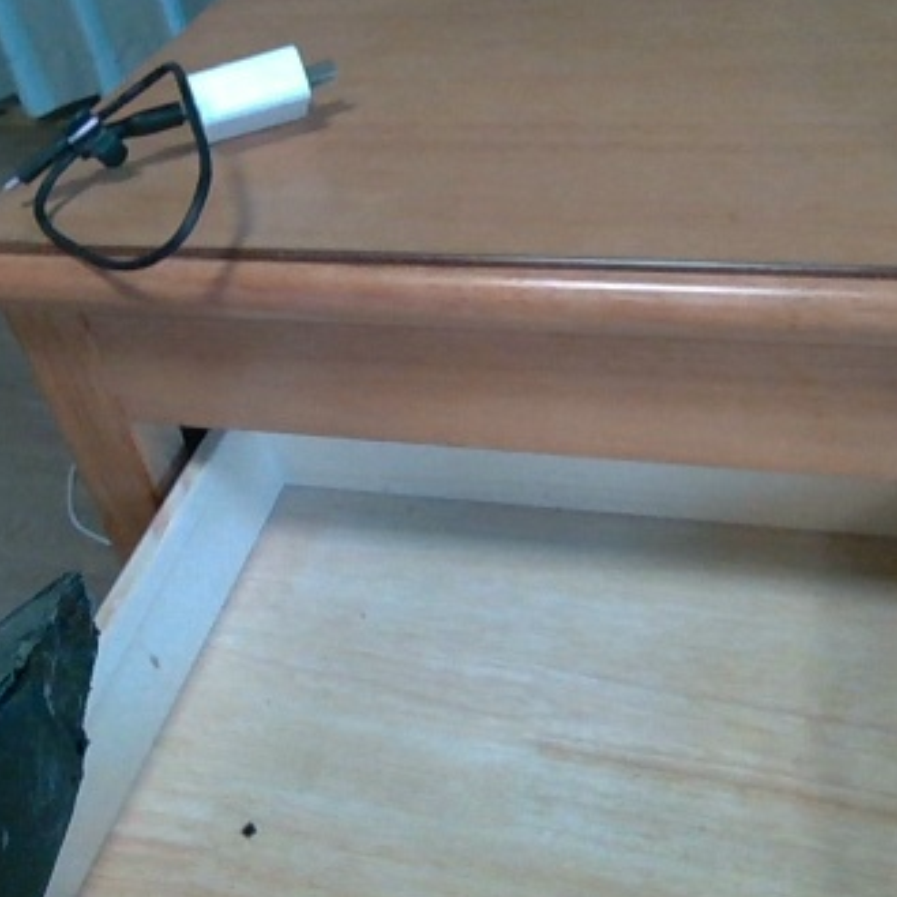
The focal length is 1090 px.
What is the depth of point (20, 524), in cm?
106.3
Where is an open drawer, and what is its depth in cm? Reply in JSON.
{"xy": [186, 593], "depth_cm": 48.2}
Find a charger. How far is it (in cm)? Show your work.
Pixel: (254, 94)
Edges: (256, 56), (276, 124)
Size in pixels = √((276 − 256)² + (124 − 56)²) = 71 px
Actual size ≈ 2.8 cm
Distance from the camera = focal length × actual size / size in pixels = 1090 × 2.8 / 71 = 43.0 cm
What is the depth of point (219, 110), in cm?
43.9
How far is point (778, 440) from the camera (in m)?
0.38
